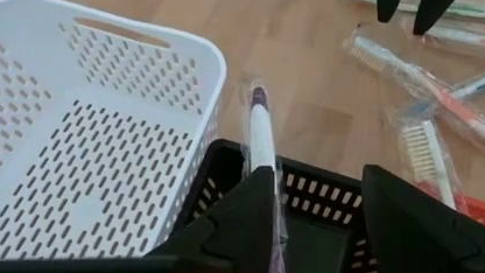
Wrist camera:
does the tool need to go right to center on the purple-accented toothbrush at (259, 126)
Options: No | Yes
No
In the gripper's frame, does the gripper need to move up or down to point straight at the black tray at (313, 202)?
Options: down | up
down
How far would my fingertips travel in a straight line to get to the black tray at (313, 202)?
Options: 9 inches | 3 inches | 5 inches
5 inches
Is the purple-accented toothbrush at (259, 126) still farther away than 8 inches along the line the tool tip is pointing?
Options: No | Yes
No
